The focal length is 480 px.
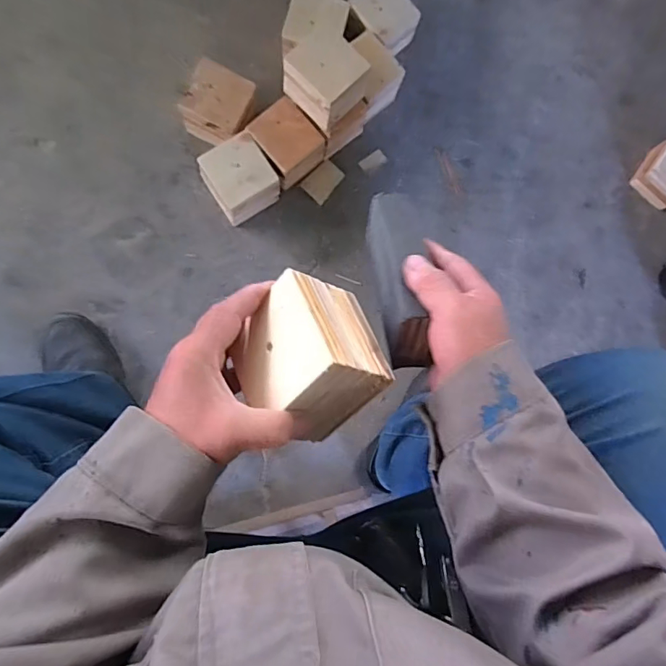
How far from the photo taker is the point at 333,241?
86.4 centimetres

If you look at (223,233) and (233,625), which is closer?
(233,625)

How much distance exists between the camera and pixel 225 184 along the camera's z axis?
2.545 ft

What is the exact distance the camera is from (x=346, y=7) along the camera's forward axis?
2.749ft

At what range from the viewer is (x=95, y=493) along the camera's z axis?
0.30 meters

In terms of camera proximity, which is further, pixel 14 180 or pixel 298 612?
pixel 14 180

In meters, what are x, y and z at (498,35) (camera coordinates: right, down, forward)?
(0.321, -0.570, 0.957)

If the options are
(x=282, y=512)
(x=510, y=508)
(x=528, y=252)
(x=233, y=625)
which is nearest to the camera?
(x=233, y=625)

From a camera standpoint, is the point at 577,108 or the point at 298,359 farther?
the point at 577,108

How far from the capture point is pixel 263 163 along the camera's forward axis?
2.586 feet

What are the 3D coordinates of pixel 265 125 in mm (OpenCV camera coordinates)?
(-105, -328, 810)

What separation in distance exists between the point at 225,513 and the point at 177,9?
0.86m

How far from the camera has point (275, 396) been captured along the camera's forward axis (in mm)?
347

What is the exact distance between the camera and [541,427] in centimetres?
32.7

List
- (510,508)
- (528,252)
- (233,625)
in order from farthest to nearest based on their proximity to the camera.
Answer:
1. (528,252)
2. (510,508)
3. (233,625)

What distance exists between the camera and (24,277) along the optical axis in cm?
80.4

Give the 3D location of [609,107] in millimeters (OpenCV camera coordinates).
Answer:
(540, -437, 941)

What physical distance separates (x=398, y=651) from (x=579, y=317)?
799 millimetres

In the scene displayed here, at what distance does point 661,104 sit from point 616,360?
32.18 inches

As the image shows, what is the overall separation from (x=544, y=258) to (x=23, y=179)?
0.89 metres

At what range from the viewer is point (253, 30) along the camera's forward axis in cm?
92.5

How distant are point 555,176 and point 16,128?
93.2 centimetres

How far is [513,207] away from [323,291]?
0.65 metres
